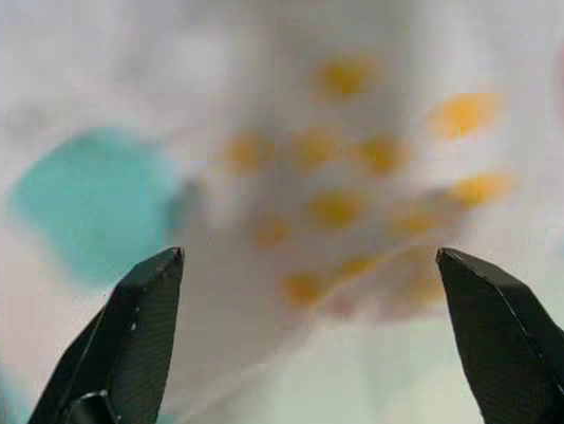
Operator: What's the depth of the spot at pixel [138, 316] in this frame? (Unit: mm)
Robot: Maybe 78 millimeters.
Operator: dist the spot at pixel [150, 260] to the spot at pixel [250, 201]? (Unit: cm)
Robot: I'd say 6.1 centimeters.
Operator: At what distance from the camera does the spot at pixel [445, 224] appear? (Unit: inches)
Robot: 5.7 inches or so.
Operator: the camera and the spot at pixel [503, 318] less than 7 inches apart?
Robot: Yes.
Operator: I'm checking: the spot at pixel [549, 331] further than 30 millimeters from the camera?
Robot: Yes.
